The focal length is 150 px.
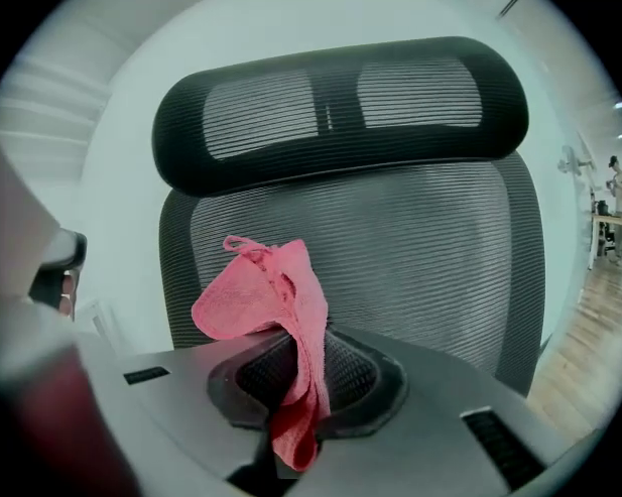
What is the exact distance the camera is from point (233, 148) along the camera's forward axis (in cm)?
11.6

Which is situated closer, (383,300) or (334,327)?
(334,327)

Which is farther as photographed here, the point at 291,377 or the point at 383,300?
the point at 383,300

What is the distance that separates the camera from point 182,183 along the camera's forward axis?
4.77 inches

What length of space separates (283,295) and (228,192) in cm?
12.3

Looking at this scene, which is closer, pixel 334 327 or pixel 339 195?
pixel 334 327

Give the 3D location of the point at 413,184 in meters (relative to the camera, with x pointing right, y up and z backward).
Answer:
(0.102, 0.064, -0.128)

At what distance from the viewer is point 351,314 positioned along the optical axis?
13.2 centimetres

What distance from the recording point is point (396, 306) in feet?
0.41

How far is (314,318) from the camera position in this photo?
0.09 metres

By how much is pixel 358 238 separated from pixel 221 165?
147mm

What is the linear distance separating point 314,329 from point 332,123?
15.7 centimetres

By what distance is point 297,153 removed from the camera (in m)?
0.12

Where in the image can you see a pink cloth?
(268,296)

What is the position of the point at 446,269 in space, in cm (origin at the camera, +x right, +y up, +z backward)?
(13.3, -2.1, -12.0)

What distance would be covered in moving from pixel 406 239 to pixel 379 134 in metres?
0.10

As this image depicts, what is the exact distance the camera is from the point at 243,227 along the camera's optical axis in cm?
15.7

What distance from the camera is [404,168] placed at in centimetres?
13.0

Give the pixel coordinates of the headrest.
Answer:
[343, 104]
